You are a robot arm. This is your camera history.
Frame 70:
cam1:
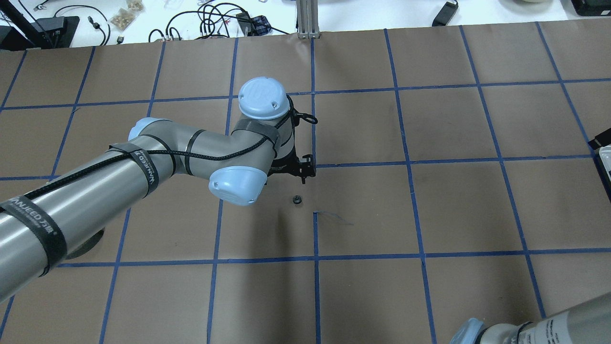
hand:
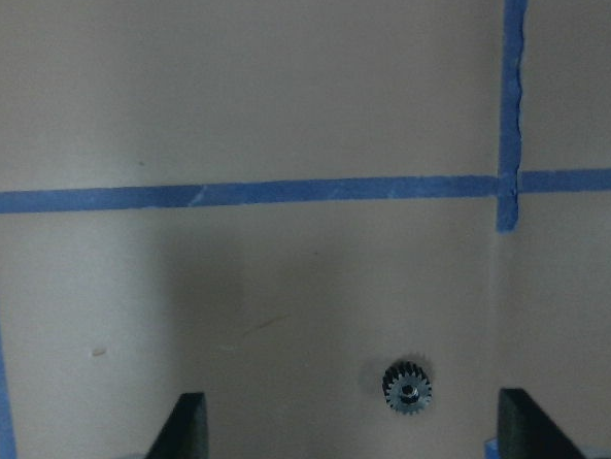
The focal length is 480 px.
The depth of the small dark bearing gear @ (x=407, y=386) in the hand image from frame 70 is 22 cm.
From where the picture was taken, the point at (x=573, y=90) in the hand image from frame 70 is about 20 cm away.
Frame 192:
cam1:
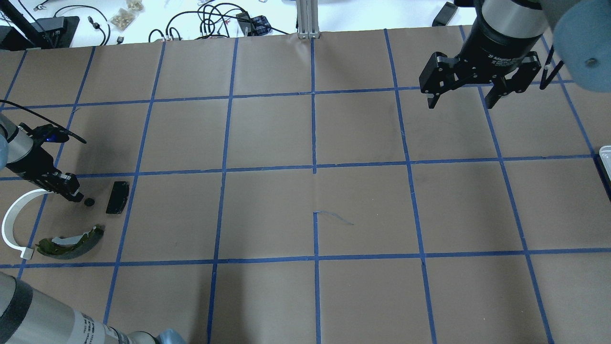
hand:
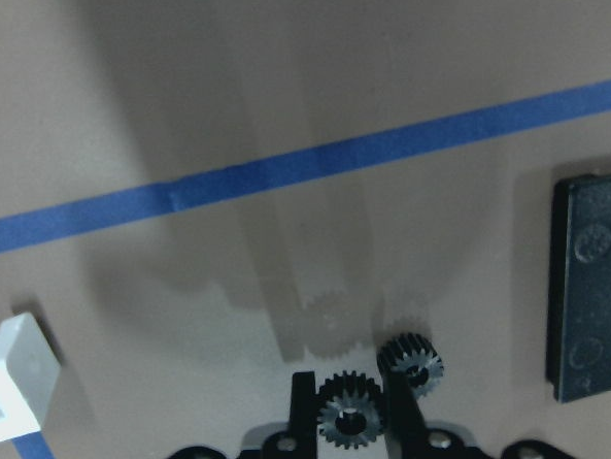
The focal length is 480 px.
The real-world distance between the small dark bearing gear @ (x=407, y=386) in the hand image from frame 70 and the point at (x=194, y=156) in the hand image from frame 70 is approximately 14 cm.
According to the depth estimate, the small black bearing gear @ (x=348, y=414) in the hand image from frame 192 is 15 cm from the camera.
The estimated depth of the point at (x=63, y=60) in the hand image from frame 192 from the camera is 12 cm.
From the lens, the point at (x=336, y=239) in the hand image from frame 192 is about 15 cm away.
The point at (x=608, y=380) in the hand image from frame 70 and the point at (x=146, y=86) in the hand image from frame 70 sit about 25 cm from each other.
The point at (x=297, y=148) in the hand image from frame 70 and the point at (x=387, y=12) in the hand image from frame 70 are 7 cm apart.
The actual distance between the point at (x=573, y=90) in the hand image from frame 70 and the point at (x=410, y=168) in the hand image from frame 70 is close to 8 cm.
